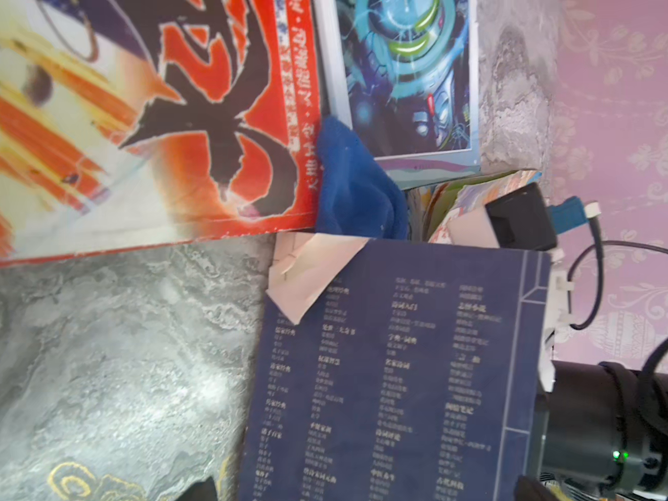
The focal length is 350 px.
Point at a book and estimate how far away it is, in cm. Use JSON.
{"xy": [392, 415], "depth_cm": 15.3}
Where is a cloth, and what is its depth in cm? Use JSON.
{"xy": [361, 200], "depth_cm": 19.5}
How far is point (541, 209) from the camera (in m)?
0.166
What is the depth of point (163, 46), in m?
0.122
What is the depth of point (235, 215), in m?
0.149
